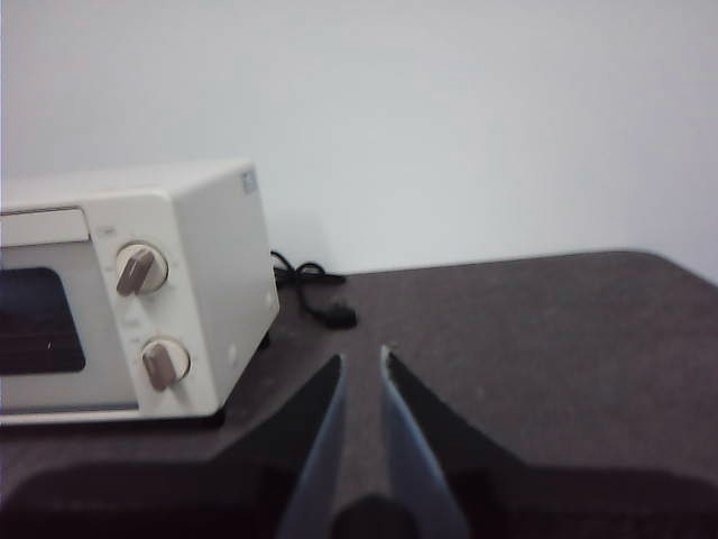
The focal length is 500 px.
What's farther from the viewpoint: pixel <215, 375> or pixel <678, 91>?
Answer: pixel <678, 91>
Need to know if pixel <544, 54> is further from the camera than pixel <131, 398>.
Answer: yes
i need the depth for pixel <295, 170>
Measure in millimeters.
Answer: ~742 mm
does pixel <541, 218> exceed 1700 mm in distance from the camera
Answer: no
How far away does pixel <204, 101> sit from the point where this was shot? Measure in millimeters.
Answer: ~712 mm
